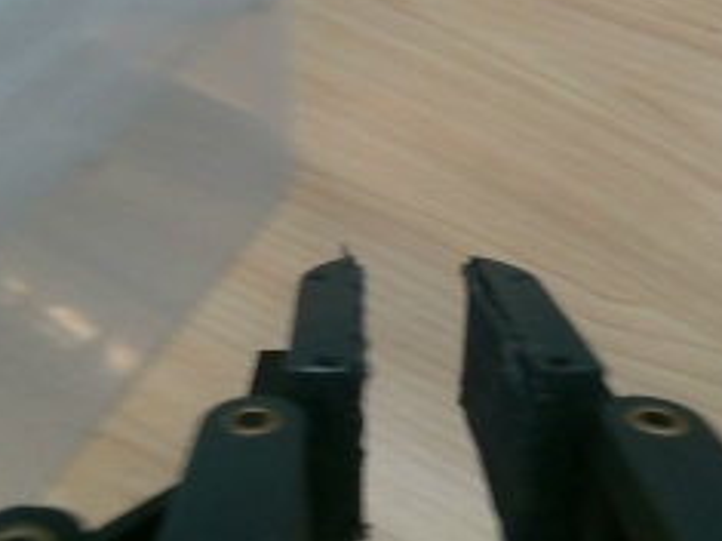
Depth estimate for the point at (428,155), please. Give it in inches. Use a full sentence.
The z-distance from the camera to the point at (428,155) is 9.7 in.
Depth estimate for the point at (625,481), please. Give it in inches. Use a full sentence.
The z-distance from the camera to the point at (625,481) is 2.5 in.
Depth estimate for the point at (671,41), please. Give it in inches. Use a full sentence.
The z-distance from the camera to the point at (671,41) is 11.2 in.
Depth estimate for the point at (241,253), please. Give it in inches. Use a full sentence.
The z-distance from the camera to the point at (241,253) is 8.7 in.
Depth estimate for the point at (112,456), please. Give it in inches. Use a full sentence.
The z-distance from the camera to the point at (112,456) is 7.3 in.
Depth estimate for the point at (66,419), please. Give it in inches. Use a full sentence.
The z-distance from the camera to the point at (66,419) is 7.5 in.
